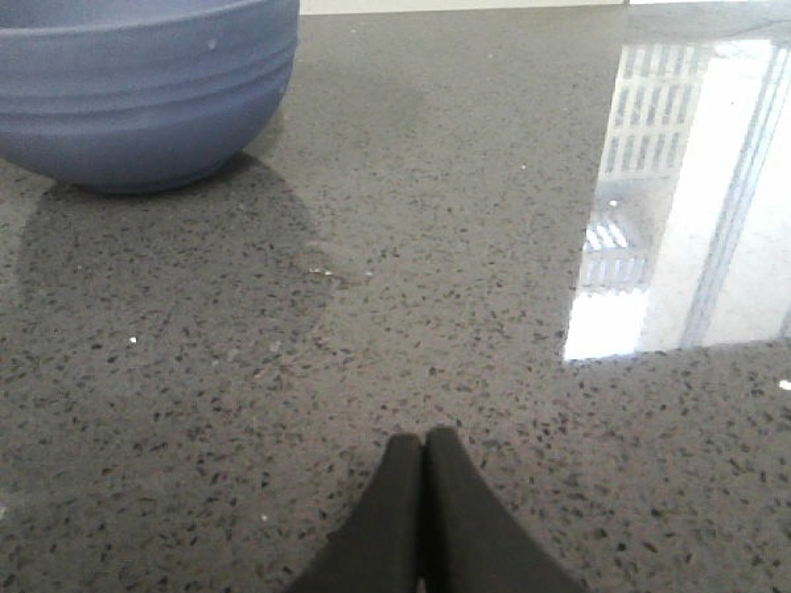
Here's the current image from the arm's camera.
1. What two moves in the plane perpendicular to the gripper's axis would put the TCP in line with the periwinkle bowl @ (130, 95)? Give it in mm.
Shift 98 mm left and 59 mm up.
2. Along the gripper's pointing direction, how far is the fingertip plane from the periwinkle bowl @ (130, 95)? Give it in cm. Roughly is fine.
13 cm along the approach axis.
